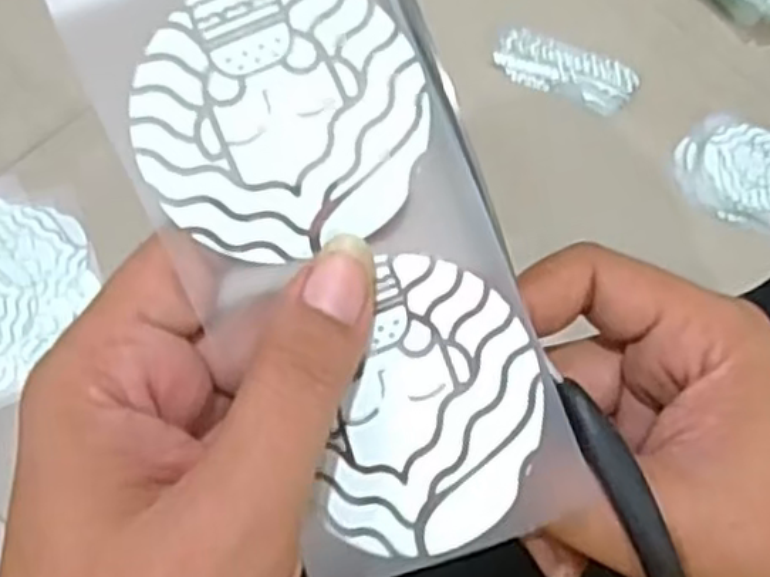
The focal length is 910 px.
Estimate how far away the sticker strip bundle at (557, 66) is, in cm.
70.7
